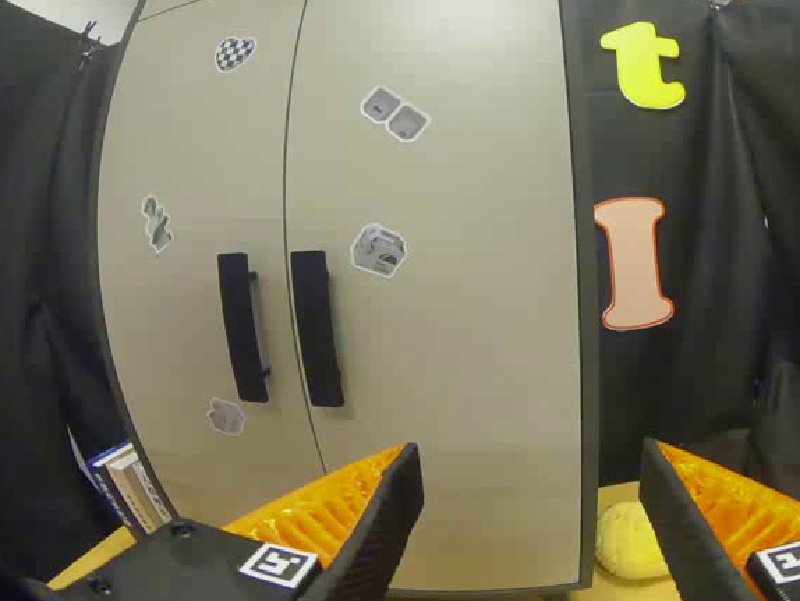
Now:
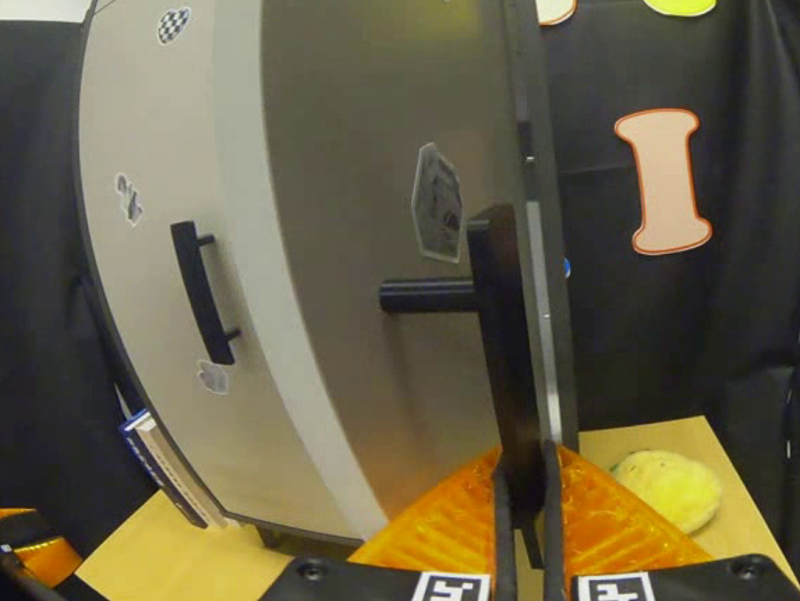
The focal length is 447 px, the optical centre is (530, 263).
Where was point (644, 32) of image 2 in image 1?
[620, 123]
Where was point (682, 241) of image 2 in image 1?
[647, 319]
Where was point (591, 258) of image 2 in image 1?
hidden
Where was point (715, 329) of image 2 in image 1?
[676, 394]
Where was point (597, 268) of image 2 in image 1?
hidden
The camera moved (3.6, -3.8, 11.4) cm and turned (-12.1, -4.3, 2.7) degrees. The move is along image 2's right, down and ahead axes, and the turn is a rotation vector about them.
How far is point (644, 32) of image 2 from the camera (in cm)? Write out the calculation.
In image 1: (620, 123)
Lens distortion: too large to triangulate
Depth ≈ 75.1 cm
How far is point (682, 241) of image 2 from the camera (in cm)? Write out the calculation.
In image 1: (647, 319)
Lens distortion: too large to triangulate
Depth ≈ 85.1 cm
